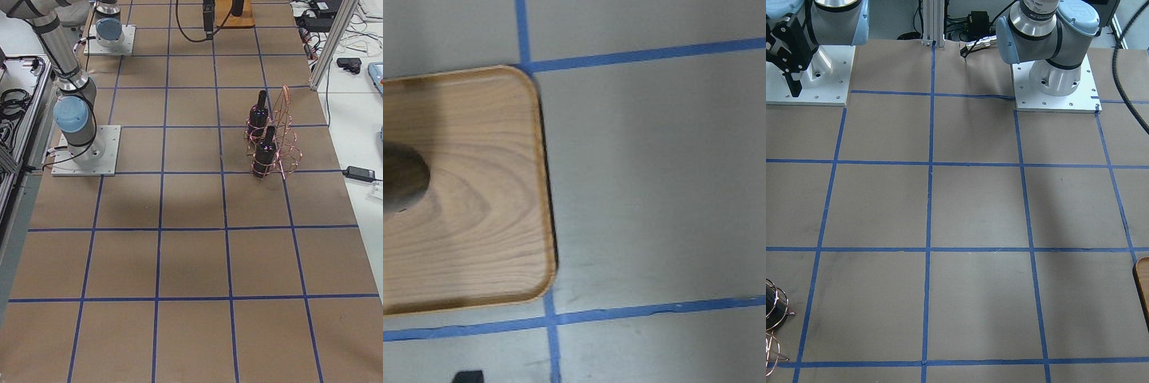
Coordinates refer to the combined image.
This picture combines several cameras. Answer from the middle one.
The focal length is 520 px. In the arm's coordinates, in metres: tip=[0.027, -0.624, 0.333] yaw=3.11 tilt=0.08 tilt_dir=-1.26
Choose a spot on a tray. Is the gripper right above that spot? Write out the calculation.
Tray: pixel (464, 250)
Going straight down, the gripper lands at: (622, 243)
Error right in the image ≈ -0.151 m
Error up in the image ≈ -0.005 m
Image right, in the arm's axes = (cos(yaw), sin(yaw)) = (cos(3.11), sin(3.11)) = (-1.000, 0.032)
Image up, in the arm's axes = (-sin(yaw), cos(yaw)) = (-0.032, -1.000)
Move = error right · image right + error up · image up = -0.151 · (-1.000, 0.032) + (-0.005) · (-0.032, -1.000) = (0.151, 0.000) m
Target = tip + move = (0.027, -0.624) + (0.151, 0.000) = (0.178, -0.624) m
Distance to move = √(0.151² + 0.000²) = 0.151 m
Lined up (within 0.02 m)? 0.151 ≥ 0.02, so no
